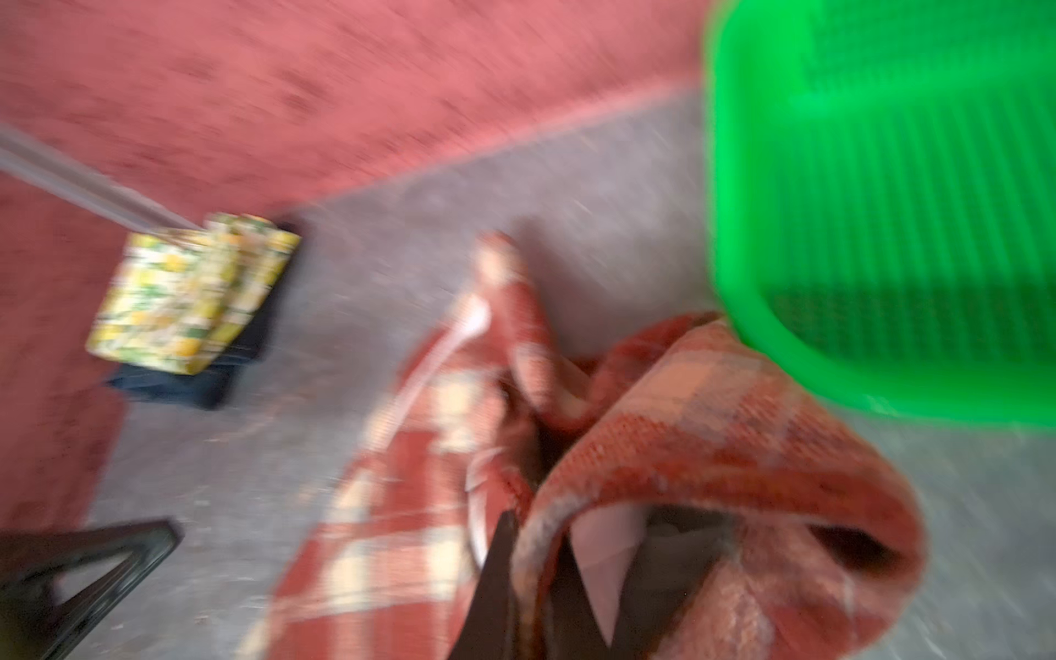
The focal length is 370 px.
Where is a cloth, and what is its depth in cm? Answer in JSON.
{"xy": [185, 296], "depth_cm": 45.8}
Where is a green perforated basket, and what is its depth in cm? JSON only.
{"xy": [885, 117], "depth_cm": 26.3}
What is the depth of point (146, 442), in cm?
49.3
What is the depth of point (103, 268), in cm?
57.0
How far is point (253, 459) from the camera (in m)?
0.404
